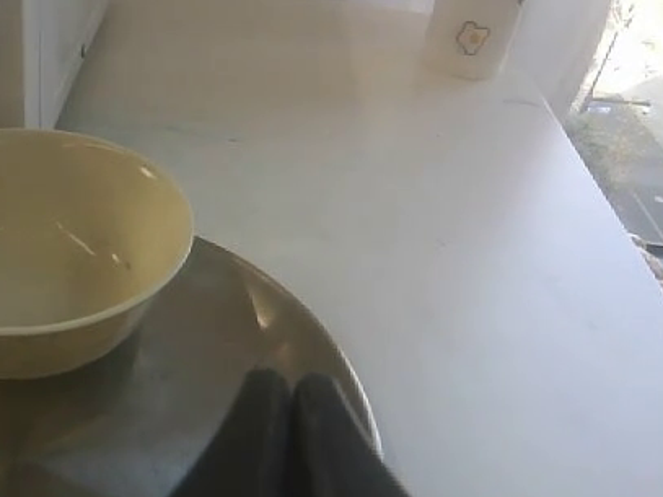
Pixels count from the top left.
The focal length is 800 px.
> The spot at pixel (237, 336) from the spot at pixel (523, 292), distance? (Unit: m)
around 0.162 metres
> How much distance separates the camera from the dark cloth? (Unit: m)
can't see any dark cloth
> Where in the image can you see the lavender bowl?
lavender bowl not visible
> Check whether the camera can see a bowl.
yes
